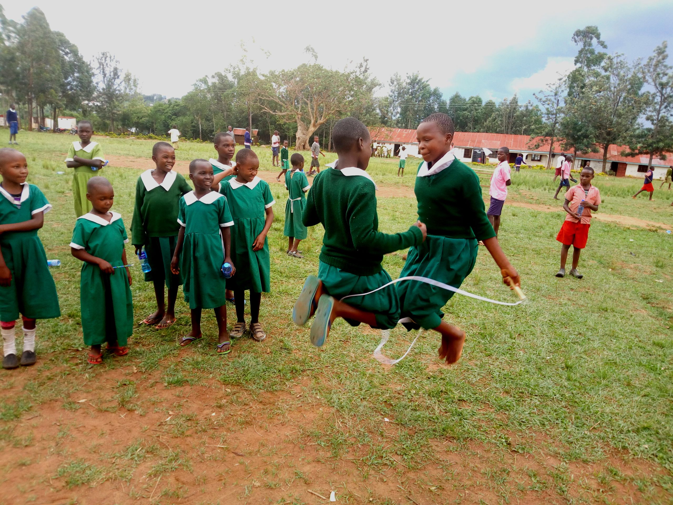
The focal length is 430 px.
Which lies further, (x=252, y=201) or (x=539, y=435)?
(x=252, y=201)

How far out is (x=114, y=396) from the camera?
3.39m

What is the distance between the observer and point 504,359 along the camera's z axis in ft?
14.1

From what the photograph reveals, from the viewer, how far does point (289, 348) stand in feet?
14.1

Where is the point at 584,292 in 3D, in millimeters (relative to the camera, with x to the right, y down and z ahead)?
(3831, 611, 6691)

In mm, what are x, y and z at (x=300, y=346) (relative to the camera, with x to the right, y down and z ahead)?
(-362, 949, 4375)

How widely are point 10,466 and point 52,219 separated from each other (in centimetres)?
692

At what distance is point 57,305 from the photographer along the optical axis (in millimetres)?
3838

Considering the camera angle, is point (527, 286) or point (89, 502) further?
point (527, 286)

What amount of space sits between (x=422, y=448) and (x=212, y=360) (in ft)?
6.58

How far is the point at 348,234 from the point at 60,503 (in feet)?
7.25

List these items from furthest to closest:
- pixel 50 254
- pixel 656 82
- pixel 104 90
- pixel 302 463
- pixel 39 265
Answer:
1. pixel 104 90
2. pixel 656 82
3. pixel 50 254
4. pixel 39 265
5. pixel 302 463

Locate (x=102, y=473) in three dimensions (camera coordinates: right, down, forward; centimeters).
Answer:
(-140, 132, 260)

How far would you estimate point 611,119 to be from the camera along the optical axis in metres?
42.4

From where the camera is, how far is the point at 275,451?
292 centimetres

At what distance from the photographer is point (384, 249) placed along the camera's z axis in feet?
8.49

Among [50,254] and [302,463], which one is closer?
[302,463]

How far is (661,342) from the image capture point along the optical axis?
4.92 meters

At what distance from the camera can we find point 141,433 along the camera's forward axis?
9.80ft

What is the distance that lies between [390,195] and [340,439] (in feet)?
42.2

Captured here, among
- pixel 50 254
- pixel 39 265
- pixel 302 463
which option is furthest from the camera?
pixel 50 254

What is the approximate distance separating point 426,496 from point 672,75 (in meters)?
55.4

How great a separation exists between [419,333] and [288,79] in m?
42.2
